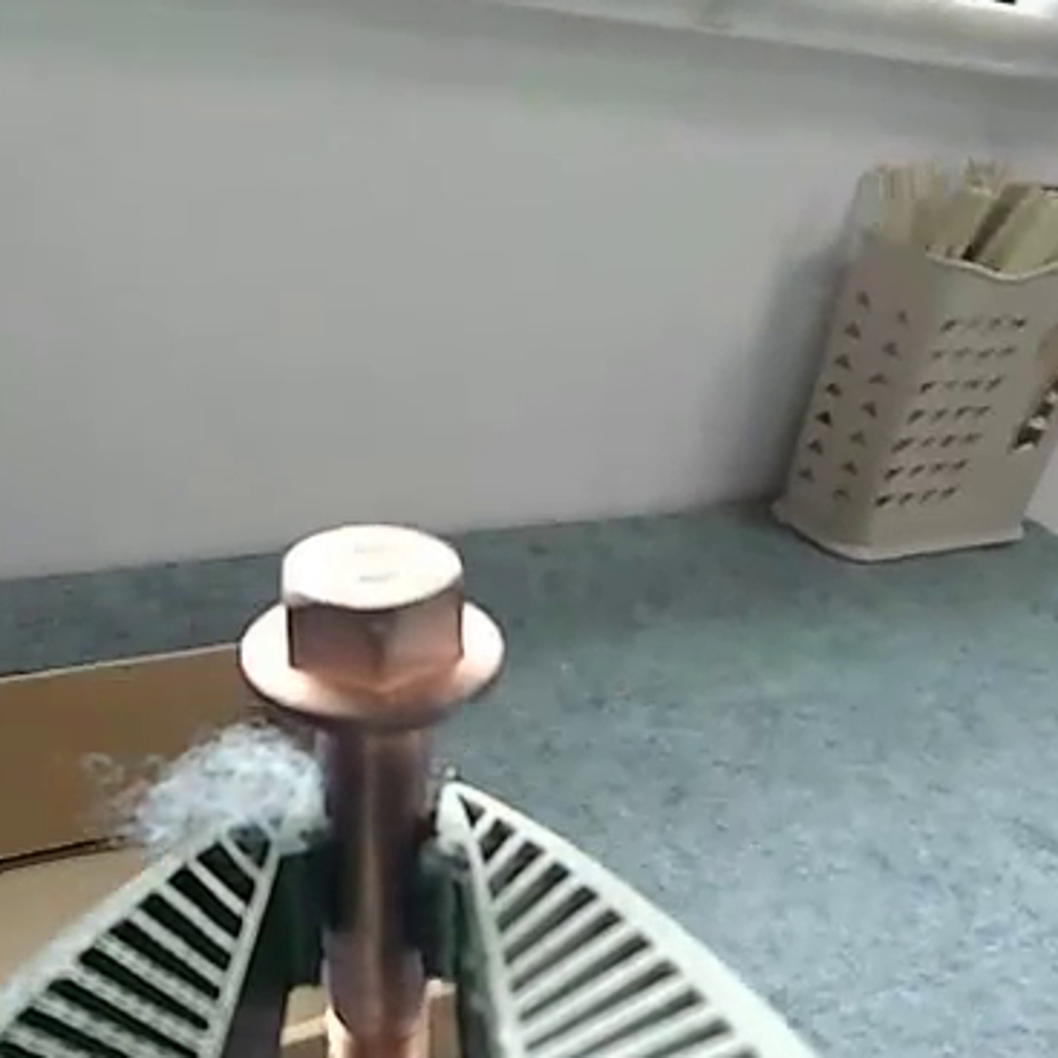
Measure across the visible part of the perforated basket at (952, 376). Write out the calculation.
Real size ≈ 15.5 cm
Edges: (902, 556), (989, 272)
Size in the image = √((989 − 902)² + (556 − 272)²) = 297 px
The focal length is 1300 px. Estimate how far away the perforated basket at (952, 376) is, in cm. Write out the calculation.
Distance = focal length × real size / size in the image = 1300 × 15.5 / 297 = 67.8 cm
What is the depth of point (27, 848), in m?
0.39
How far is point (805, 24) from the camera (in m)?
0.56
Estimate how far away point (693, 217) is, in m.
0.61
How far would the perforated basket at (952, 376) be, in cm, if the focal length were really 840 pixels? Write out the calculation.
Distance = focal length × real size / size in the image = 840 × 15.5 / 297 = 43.8 cm
